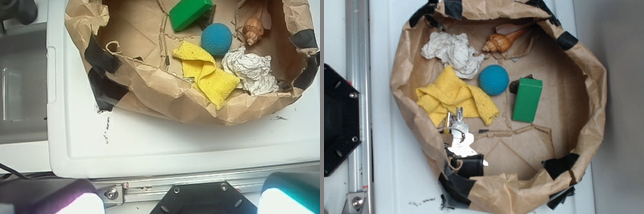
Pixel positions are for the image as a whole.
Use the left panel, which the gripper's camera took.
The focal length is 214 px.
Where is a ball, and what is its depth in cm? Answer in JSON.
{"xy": [217, 38], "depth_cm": 27.0}
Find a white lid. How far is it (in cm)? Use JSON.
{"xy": [191, 133], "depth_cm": 28.6}
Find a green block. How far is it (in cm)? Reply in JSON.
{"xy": [191, 6], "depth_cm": 27.3}
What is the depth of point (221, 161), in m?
0.282
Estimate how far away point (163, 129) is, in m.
0.288
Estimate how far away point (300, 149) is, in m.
0.280
